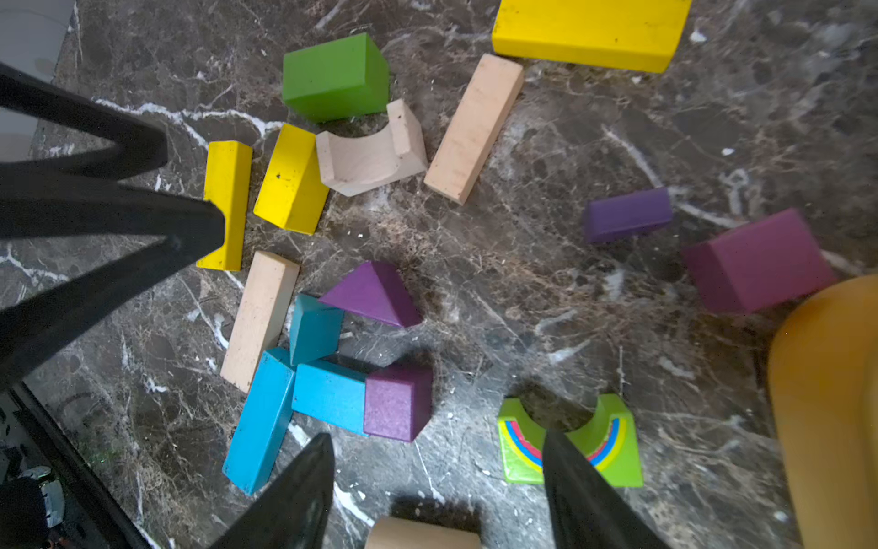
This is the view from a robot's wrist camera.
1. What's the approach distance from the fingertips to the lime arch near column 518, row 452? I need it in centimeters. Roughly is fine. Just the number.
3
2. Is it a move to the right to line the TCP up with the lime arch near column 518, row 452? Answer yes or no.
yes
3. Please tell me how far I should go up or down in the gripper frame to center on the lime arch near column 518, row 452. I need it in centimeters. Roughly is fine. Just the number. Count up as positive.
-5
